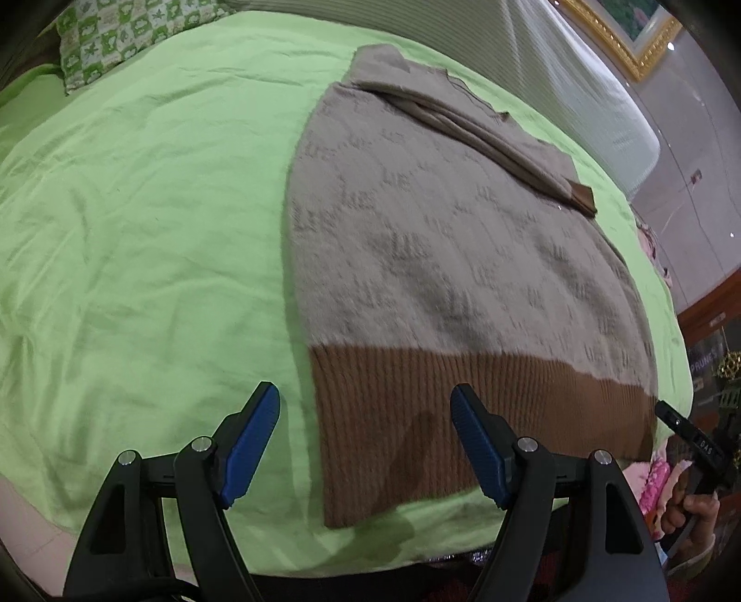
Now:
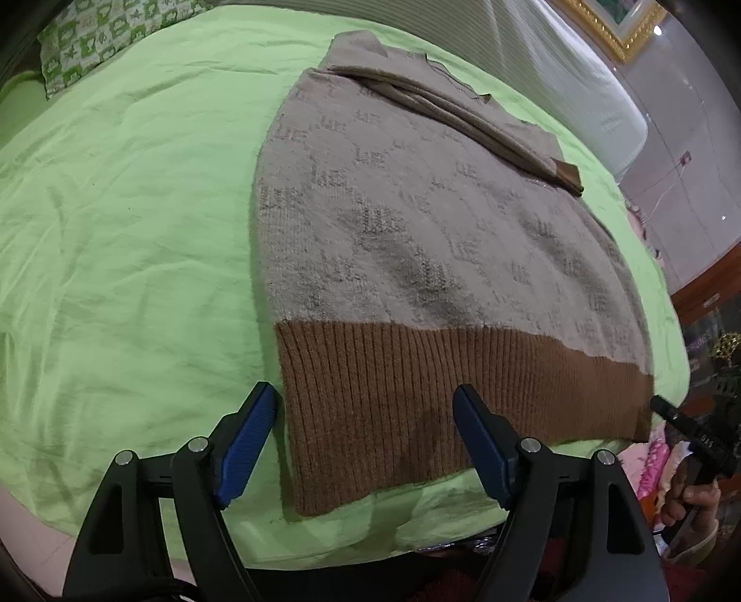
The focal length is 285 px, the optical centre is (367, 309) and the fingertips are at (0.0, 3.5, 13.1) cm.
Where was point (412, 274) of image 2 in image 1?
[437, 300]
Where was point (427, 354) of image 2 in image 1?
[449, 378]
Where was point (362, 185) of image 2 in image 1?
[389, 208]
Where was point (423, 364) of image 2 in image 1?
[445, 387]
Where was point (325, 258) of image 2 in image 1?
[357, 283]
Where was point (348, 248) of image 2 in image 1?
[377, 273]
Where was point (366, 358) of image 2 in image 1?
[394, 381]
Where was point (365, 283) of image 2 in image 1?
[394, 308]
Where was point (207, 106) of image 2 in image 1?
[234, 116]
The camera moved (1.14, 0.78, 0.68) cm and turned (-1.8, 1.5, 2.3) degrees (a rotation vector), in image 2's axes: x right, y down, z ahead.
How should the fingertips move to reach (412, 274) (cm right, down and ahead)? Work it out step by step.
In image 1: (437, 300)
Lens distortion: small
Corrected for the turn = (437, 300) rotated by (1.8, -1.5, -2.3) degrees = (429, 288)
Shift in x = 429 - 412 = 17 px
Pixels from centre = 429 - 367 = 62 px
Depth = (focal length · move right - pixels from centre · move ahead) / shift = (285 · 1.14 - 62 · 0.68) / 17 = (324.9 - 42.16) / 17 = 282.74 / 17 = 16.6 cm
Right of the camera = (x - centre x) · depth / focal length = (412 - 367) · 16.6 / 285 = 2.6 cm
Down from the camera = (y - centre y) · depth / focal length = (274 - 309) · 16.6 / 285 = -2.0 cm
From the fingertips = (right, down, depth) - fingertips = (2.6, -2.0, 16.6) - (0.0, 3.5, 13.1) = (2.6, -5.5, 3.5) cm
If I closed now, would that point be between the fingertips? no
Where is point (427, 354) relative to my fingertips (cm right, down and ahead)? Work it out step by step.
In image 1: (449, 378)
Lens distortion: too large to triangulate
Depth by eye ≈ 14.1 cm
Right of the camera = (x - centre x) · depth / focal length = (427 - 367) · 14.1 / 285 = 3.0 cm
Down from the camera = (y - centre y) · depth / focal length = (354 - 309) · 14.1 / 285 = 2.2 cm
From the fingertips = (right, down, depth) - fingertips = (3.0, 2.2, 14.1) - (0.0, 3.5, 13.1) = (3.0, -1.3, 1.0) cm
If I closed now, would that point be between the fingertips? maybe
